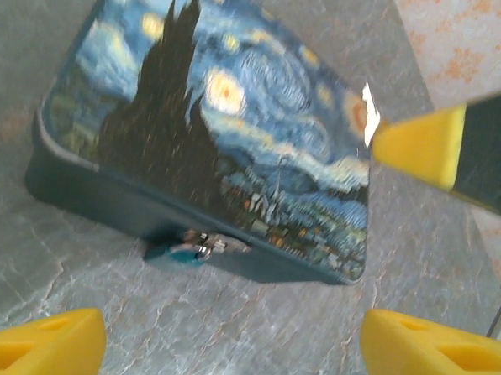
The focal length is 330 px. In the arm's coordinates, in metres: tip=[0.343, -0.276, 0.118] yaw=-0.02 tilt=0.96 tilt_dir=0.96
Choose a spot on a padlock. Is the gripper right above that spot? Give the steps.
Padlock: at (180, 250)
Spot straight below the gripper: (112, 315)
Gap right in the image: about 0.020 m
Gap up in the image: about 0.032 m
Image right, in the arm's axes = (cos(yaw), sin(yaw)) = (cos(-0.02), sin(-0.02)) = (1.000, -0.020)
Image up, in the arm's axes = (-sin(yaw), cos(yaw)) = (0.020, 1.000)
Move = gap right * image right + gap up * image up = 0.020 * (1.000, -0.020) + 0.032 * (0.020, 1.000) = (0.021, 0.032) m
New position = tip + move = (0.343, -0.276) + (0.021, 0.032) = (0.364, -0.244) m
Distance to move = sqrt(0.021^2 + 0.032^2) = 0.038 m
Lined up (within 0.02 m)? 0.038 >= 0.02, so no
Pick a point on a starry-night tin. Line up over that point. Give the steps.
Starry-night tin: at (216, 101)
Spot straight below the gripper: (112, 315)
Gap right in the image: about 0.011 m
Gap up in the image: about 0.091 m
Image right, in the arm's axes = (cos(yaw), sin(yaw)) = (cos(-0.02), sin(-0.02)) = (1.000, -0.020)
Image up, in the arm's axes = (-sin(yaw), cos(yaw)) = (0.020, 1.000)
Move = gap right * image right + gap up * image up = 0.011 * (1.000, -0.020) + 0.091 * (0.020, 1.000) = (0.013, 0.091) m
New position = tip + move = (0.343, -0.276) + (0.013, 0.091) = (0.356, -0.185) m
Distance to move = sqrt(0.013^2 + 0.091^2) = 0.092 m
Lined up already (within 0.02 m)? 0.092 >= 0.02, so no
